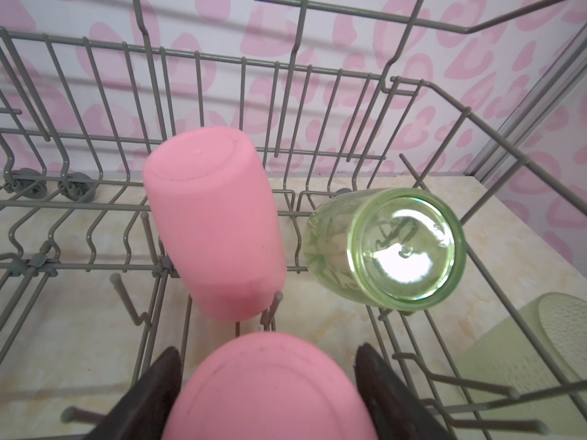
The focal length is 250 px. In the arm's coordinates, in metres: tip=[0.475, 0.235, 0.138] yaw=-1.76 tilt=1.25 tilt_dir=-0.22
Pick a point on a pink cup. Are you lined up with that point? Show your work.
Pink cup: pixel (269, 392)
Spot straight below the gripper: (262, 362)
Offset right in the image ≈ -0.001 m
Offset up in the image ≈ -0.013 m
Image right, in the arm's axes = (cos(yaw), sin(yaw)) = (cos(-1.76), sin(-1.76)) = (-0.188, -0.982)
Image up, in the arm's axes = (-sin(yaw), cos(yaw)) = (0.982, -0.188)
Move = offset right · image right + offset up · image up = -0.001 · (-0.188, -0.982) + (-0.013) · (0.982, -0.188) = (-0.013, 0.003) m
Goal = tip + move = (0.475, 0.235) + (-0.013, 0.003) = (0.462, 0.238) m
Length of the move = √((-0.013)² + 0.003²) = 0.013 m
Lined up (within 0.02 m)? 0.013 < 0.02, so yes
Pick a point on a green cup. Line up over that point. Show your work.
Green cup: pixel (407, 244)
Spot straight below the gripper: (262, 362)
Offset right in the image ≈ 0.077 m
Offset up in the image ≈ 0.054 m
Image right, in the arm's axes = (cos(yaw), sin(yaw)) = (cos(-1.76), sin(-1.76)) = (-0.188, -0.982)
Image up, in the arm's axes = (-sin(yaw), cos(yaw)) = (0.982, -0.188)
Move = offset right · image right + offset up · image up = 0.077 · (-0.188, -0.982) + 0.054 · (0.982, -0.188) = (0.039, -0.086) m
Goal = tip + move = (0.475, 0.235) + (0.039, -0.086) = (0.514, 0.149) m
Length of the move = √(0.039² + (-0.086)²) = 0.094 m
Lined up to begin with (within 0.02 m)? 0.094 ≥ 0.02, so no
